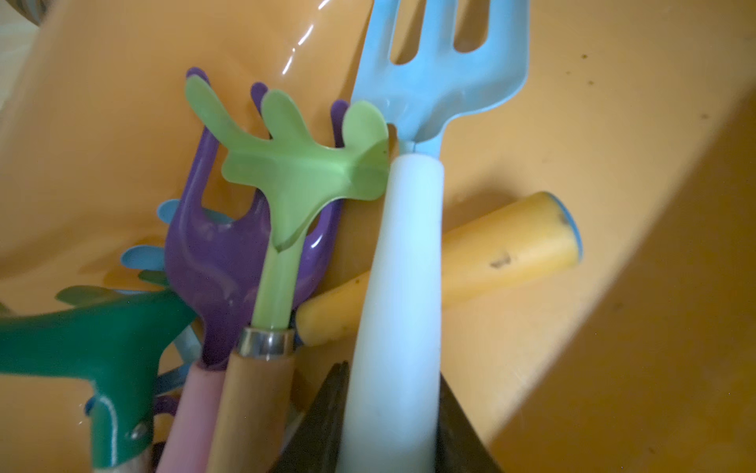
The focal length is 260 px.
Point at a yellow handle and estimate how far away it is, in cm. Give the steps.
Location: (248, 439)
Endpoints: (219, 407), (285, 421)
Size in the image = √((285 − 219)² + (421 − 407)²) = 67 px
Actual size ≈ 2.2 cm
Depth = focal length × actual size ÷ size in the image = 260 × 2.2 ÷ 67 = 8.5 cm
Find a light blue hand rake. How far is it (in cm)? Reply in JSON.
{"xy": [450, 84], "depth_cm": 10.3}
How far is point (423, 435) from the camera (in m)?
0.061
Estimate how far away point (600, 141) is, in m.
0.100
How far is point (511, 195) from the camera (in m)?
0.106
